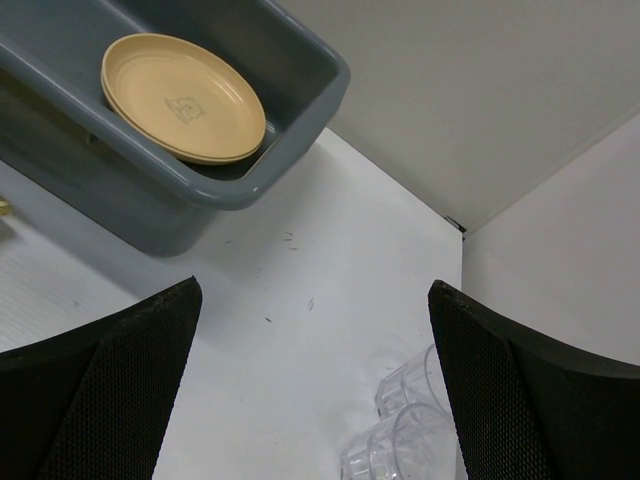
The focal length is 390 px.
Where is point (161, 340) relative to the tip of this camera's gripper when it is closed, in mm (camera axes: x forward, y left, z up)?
(-35, 43, -11)

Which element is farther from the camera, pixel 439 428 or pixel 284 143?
pixel 439 428

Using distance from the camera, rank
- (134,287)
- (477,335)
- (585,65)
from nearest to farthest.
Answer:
(477,335)
(134,287)
(585,65)

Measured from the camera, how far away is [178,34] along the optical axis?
1.869 ft

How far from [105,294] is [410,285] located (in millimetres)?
388

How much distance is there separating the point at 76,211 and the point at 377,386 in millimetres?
349

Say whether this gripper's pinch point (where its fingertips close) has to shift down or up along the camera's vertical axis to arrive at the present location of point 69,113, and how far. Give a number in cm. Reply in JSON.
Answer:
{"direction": "up", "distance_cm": 10.1}

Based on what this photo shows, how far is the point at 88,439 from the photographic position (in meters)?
0.080

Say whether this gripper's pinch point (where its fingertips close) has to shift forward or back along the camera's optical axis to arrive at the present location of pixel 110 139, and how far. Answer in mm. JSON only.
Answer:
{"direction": "forward", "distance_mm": 118}

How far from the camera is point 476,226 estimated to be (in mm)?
797

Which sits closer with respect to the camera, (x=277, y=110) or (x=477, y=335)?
(x=477, y=335)

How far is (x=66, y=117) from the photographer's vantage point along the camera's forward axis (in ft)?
0.931

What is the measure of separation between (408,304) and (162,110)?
15.60 inches

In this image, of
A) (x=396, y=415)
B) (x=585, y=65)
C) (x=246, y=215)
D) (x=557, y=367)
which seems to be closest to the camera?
(x=557, y=367)

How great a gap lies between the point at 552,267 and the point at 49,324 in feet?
1.881

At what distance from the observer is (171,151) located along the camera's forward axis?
422mm

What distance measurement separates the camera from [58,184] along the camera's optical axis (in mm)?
344

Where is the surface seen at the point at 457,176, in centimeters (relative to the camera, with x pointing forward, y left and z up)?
(73.8, -24.2, 11.4)

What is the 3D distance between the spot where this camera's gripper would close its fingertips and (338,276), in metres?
0.348

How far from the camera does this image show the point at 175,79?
0.495m

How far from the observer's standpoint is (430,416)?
0.442 metres

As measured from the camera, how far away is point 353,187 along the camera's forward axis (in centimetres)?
63.2

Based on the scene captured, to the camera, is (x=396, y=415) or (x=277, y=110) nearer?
(x=396, y=415)

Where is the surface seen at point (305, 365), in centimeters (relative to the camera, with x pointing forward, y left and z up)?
(39.7, 2.4, -13.0)

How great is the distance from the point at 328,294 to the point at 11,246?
0.305 meters

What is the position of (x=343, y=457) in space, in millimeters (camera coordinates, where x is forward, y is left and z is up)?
(364, -14, -206)

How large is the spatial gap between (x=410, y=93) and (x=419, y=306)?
36.0 centimetres
